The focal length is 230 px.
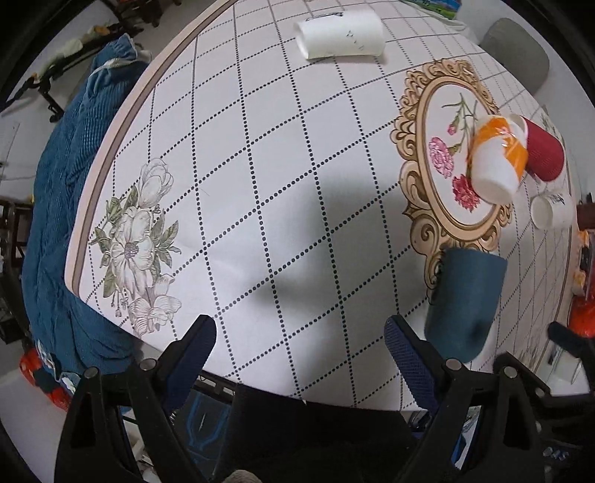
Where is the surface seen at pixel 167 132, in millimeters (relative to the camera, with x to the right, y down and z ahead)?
(-145, -132, 195)

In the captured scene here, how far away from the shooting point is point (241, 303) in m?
0.20

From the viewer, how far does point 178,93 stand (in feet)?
0.63

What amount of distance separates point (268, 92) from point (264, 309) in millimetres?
223

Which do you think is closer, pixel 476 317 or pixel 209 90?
pixel 476 317

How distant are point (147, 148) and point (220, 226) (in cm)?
13.4

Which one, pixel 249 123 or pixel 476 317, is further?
pixel 249 123

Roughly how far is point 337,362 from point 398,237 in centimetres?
13.8

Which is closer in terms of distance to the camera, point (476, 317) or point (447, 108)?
point (476, 317)

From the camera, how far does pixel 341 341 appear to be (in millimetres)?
208

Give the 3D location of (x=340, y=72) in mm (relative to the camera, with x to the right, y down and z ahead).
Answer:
(48, -208, 199)

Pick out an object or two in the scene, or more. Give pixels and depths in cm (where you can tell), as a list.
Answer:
- teal cup [464, 301]: 16.5 cm
- desk [260, 185]: 20.1 cm
- blue cloth [63, 207]

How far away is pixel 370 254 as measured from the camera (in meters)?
0.21

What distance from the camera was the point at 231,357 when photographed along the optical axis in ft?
0.67

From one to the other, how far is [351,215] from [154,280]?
0.21m

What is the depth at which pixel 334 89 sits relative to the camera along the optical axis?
0.20m

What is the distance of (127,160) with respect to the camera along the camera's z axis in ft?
0.64

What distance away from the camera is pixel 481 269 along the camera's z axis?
0.516ft
